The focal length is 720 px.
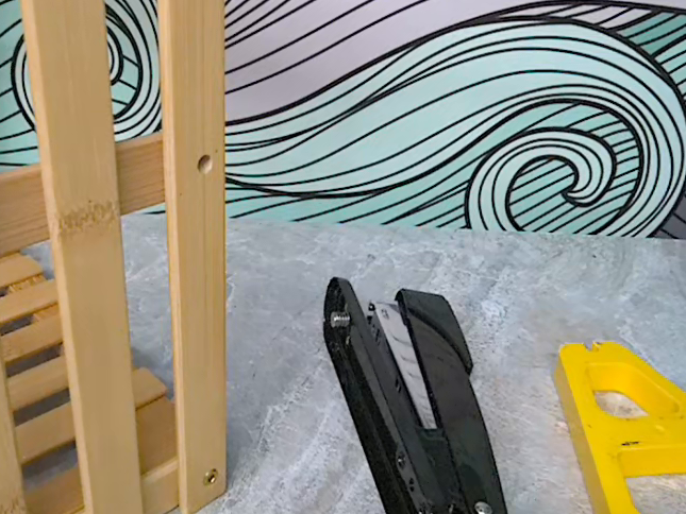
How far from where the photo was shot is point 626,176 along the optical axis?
0.517 m

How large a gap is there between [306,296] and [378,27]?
0.179 metres

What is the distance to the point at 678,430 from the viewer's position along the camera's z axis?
0.324 meters

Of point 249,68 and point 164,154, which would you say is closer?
point 164,154

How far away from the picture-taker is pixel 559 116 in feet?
1.637

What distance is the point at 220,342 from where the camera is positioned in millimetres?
251

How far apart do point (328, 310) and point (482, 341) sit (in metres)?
0.081

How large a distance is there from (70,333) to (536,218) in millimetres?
387

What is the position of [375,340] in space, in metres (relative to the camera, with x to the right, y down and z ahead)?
(0.014, 0.036, 0.340)

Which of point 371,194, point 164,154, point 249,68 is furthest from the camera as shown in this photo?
point 371,194

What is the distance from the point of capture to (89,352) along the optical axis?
210mm

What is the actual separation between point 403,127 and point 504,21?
8.7 centimetres

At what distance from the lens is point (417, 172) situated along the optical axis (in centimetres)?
50.9

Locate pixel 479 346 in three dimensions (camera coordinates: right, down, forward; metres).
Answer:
(0.067, 0.043, 0.382)

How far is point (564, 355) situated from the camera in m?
0.359

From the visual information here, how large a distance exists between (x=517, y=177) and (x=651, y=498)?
0.251 meters

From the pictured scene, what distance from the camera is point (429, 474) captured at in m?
0.272

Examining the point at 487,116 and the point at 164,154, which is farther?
the point at 487,116

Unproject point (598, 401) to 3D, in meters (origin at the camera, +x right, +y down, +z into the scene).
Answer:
(0.115, 0.062, 0.353)

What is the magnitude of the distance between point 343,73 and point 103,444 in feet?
1.039

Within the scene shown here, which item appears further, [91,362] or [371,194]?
[371,194]

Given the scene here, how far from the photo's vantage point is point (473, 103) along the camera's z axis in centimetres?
49.4

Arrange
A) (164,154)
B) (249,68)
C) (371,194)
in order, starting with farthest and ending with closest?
(371,194)
(249,68)
(164,154)
